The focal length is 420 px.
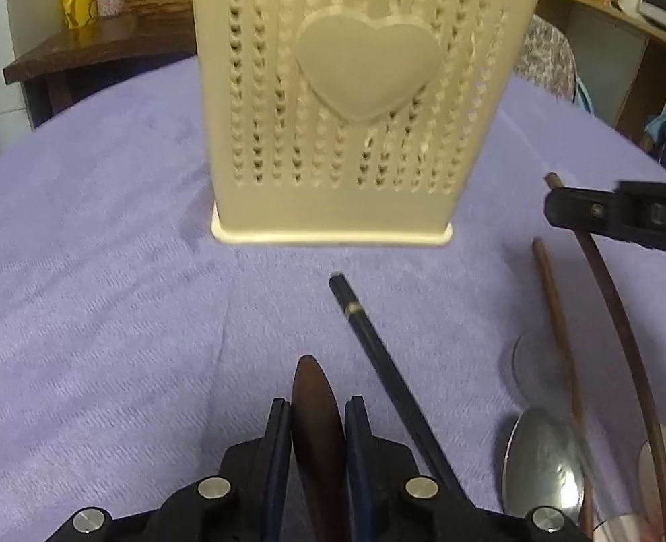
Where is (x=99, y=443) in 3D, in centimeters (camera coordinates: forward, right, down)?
(12.5, -8.6, 6.2)

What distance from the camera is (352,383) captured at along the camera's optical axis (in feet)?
0.519

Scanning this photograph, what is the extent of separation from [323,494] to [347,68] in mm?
149

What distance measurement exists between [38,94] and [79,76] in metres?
0.131

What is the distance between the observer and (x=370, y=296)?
0.629ft

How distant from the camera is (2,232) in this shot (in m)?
0.196

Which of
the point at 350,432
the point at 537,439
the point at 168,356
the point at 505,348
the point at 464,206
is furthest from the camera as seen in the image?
the point at 464,206

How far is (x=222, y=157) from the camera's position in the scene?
0.174 metres

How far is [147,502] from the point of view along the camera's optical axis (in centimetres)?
11.3

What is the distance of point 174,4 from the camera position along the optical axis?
22.93 inches

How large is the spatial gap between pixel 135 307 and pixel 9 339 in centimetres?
6.7

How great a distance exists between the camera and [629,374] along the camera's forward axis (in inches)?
6.89

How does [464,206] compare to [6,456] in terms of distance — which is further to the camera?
[464,206]

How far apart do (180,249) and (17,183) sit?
6.48 inches

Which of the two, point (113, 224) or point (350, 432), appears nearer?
point (350, 432)

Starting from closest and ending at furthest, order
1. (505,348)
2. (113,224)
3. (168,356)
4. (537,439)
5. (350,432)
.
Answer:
(350,432) < (537,439) < (168,356) < (505,348) < (113,224)

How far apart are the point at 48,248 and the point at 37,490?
0.135 m

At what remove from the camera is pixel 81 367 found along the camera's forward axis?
0.478 ft

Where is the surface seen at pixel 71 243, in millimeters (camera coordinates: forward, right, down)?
(194, -143, -18)

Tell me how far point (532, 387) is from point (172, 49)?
708 millimetres

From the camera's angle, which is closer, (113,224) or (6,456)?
(6,456)

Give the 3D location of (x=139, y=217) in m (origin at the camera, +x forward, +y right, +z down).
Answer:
(0.213, -0.108, -0.032)

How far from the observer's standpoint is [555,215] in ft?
0.547
